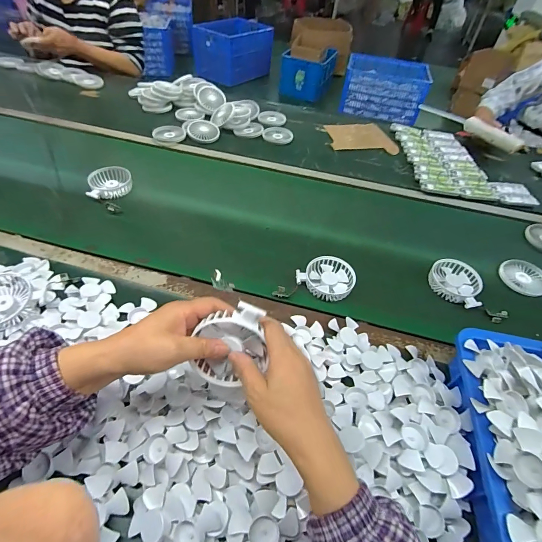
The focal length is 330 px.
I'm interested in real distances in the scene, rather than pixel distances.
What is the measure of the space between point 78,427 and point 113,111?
3.579 feet

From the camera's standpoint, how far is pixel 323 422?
0.283 meters

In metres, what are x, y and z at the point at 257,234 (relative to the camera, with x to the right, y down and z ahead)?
(-0.028, -0.079, 0.698)

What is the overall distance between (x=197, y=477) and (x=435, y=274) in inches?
21.20

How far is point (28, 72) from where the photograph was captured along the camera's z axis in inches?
47.16

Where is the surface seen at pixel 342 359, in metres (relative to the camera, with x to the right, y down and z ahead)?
(0.109, 0.134, 0.495)

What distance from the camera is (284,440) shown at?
0.280m

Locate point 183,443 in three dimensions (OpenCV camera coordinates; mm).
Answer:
(-105, 207, 393)

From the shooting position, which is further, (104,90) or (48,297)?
(104,90)

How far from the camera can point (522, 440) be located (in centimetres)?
33.7

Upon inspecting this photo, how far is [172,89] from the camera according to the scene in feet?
3.493

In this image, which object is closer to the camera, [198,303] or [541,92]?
[198,303]

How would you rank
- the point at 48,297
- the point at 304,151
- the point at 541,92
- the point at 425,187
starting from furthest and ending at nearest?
1. the point at 541,92
2. the point at 304,151
3. the point at 425,187
4. the point at 48,297

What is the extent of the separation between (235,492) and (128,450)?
139 mm

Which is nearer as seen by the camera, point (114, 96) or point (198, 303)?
point (198, 303)

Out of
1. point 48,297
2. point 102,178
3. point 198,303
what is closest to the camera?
point 198,303

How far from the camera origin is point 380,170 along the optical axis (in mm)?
904

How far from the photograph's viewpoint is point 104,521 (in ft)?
1.165

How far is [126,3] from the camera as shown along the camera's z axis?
1248mm

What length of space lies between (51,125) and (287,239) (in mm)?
820

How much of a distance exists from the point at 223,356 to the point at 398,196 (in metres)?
0.667

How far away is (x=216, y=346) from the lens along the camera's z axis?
0.341 m

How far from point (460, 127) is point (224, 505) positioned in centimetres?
118.1
